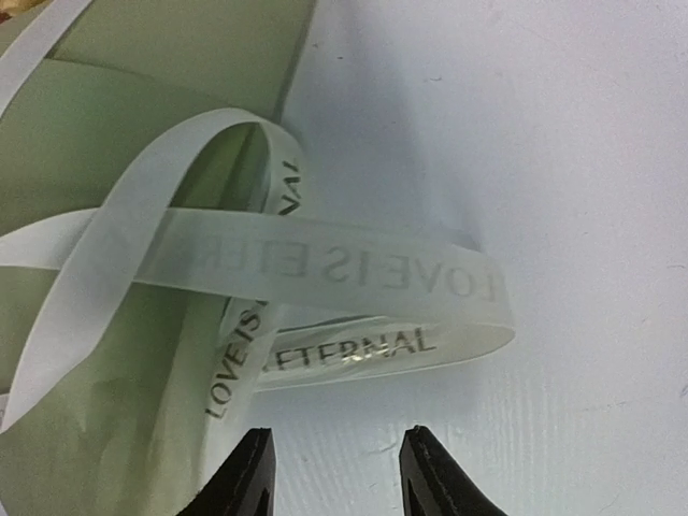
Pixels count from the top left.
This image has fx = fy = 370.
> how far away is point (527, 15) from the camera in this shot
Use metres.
0.129 metres
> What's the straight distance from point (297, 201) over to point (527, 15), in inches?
5.4 inches
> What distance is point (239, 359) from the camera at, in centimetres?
14.0 centimetres
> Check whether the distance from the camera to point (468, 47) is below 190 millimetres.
yes
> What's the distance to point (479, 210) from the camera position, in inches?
5.2 inches
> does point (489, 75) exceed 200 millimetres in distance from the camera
no
